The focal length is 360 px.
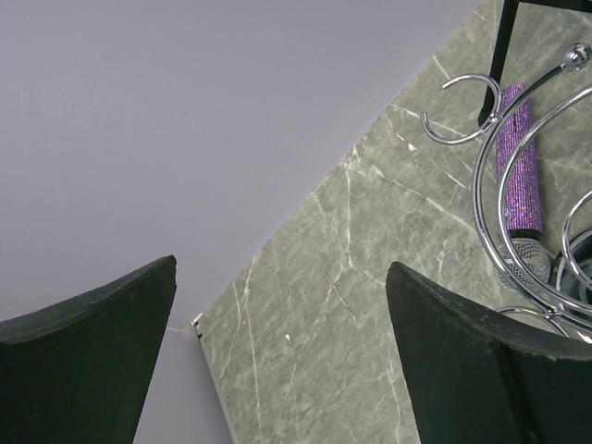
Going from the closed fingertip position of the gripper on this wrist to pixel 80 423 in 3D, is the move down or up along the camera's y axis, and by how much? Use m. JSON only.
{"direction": "down", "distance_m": 0.029}

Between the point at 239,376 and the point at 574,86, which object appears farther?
the point at 239,376

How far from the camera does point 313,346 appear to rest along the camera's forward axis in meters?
0.530

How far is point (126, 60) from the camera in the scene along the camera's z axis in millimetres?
393

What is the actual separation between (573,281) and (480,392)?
0.356 m

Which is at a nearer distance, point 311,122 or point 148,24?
point 148,24

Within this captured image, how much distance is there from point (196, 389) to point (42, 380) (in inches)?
25.26

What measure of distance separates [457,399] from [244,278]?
601 millimetres

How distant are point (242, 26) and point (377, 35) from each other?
0.194m

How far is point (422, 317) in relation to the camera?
0.106 m

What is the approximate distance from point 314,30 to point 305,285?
36.2cm

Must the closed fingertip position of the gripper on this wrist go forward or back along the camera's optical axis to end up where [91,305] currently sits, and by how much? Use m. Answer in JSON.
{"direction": "back", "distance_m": 0.057}

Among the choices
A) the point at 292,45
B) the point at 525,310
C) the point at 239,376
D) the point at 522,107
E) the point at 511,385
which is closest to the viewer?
the point at 511,385

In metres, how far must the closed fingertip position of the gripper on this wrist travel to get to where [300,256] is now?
0.452

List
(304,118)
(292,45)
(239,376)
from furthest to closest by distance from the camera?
(239,376)
(304,118)
(292,45)

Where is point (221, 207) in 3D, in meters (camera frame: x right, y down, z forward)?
(-0.117, -0.027, 0.581)

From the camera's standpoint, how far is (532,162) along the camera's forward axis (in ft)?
1.292

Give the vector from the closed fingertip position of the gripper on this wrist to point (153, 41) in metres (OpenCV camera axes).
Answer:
(-0.149, -0.218, 0.242)

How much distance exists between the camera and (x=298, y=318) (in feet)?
1.846

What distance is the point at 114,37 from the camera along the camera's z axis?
1.229 feet

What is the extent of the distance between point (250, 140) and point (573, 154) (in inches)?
15.54

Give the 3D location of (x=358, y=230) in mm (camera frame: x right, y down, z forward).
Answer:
(95, 10, 542)

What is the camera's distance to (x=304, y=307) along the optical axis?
561 millimetres

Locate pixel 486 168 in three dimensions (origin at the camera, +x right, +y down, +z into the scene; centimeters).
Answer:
(23.5, -6.8, 44.3)

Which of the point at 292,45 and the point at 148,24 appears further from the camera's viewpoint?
the point at 292,45

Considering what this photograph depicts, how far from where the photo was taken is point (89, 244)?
52.5 centimetres

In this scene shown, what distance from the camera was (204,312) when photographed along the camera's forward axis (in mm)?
712
